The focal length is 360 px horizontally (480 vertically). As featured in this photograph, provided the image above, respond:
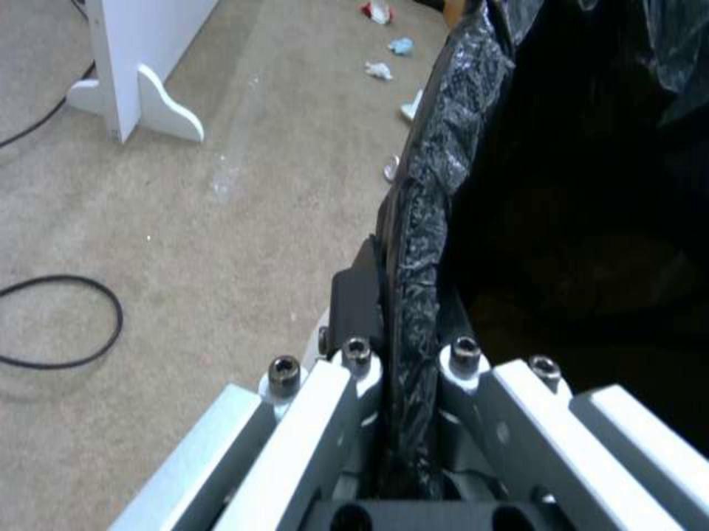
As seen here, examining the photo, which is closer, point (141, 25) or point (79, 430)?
point (79, 430)

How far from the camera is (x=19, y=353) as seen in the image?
49.1 cm

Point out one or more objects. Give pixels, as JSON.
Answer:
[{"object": "black bag", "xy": [424, 222]}]

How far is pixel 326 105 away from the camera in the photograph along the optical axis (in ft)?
3.752

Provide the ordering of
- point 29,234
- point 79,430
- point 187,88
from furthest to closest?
point 187,88 → point 29,234 → point 79,430

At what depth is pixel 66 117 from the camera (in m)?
0.779

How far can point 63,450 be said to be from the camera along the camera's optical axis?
44.3 cm

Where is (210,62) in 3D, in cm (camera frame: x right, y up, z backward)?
(-43.6, 46.2, -109.2)

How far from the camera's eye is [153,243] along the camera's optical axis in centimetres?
65.8

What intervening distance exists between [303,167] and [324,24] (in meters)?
0.856

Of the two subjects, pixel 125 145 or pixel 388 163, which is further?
pixel 388 163

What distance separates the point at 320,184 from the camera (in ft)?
2.955

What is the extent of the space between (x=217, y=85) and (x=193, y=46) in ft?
0.626

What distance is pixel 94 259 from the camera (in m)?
0.606

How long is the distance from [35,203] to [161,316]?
30.0 cm

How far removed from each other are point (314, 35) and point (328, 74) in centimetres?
26.7

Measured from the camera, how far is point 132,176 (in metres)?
0.737

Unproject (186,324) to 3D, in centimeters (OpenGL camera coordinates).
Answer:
(-27.5, -7.5, -58.8)
